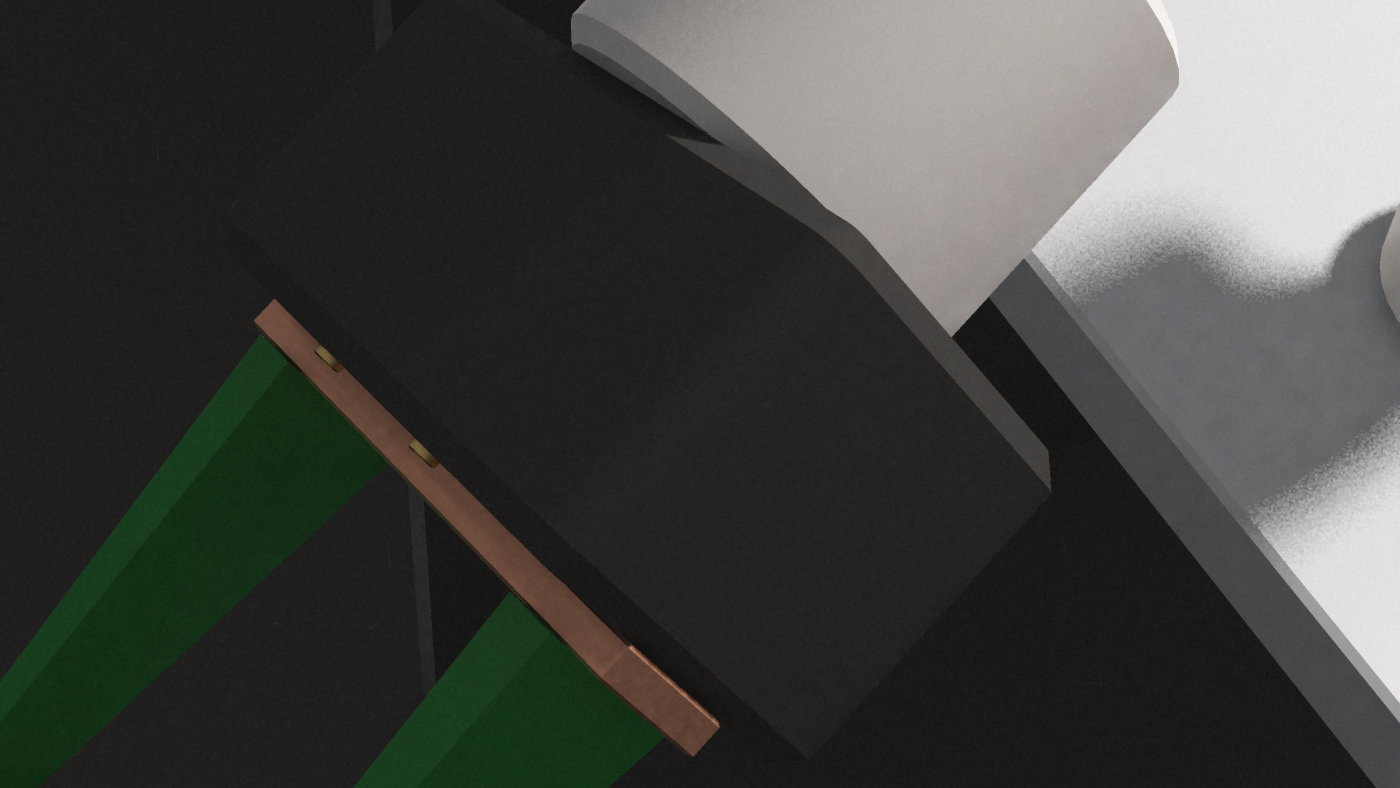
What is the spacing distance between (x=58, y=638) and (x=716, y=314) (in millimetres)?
138

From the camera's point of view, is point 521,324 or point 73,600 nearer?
point 521,324

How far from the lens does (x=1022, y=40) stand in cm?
35.0

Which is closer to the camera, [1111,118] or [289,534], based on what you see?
[1111,118]

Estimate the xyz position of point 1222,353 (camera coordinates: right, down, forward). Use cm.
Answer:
(12.8, -1.0, 63.7)

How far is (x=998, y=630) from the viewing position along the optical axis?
1528mm

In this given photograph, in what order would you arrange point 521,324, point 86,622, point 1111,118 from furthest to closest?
point 86,622 → point 1111,118 → point 521,324

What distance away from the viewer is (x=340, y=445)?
41.1 cm

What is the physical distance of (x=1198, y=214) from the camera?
66.4 cm

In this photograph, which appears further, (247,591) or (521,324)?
(247,591)

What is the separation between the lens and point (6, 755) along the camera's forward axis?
0.403m

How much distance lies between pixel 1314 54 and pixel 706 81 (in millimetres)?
394

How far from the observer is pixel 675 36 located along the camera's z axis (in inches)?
13.84

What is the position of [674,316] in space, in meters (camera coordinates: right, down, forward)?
(-0.003, -0.010, 0.324)

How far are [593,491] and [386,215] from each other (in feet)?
0.260

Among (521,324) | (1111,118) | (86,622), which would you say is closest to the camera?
(521,324)

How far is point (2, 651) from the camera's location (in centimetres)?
148.8

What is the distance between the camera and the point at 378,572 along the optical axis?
153.3 centimetres

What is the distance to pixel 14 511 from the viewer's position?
1547mm

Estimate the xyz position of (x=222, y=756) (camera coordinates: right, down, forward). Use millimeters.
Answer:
(-267, 202, 1454)

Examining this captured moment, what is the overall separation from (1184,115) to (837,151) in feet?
1.178

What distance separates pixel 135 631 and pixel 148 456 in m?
1.196

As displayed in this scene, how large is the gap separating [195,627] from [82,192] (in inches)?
52.87
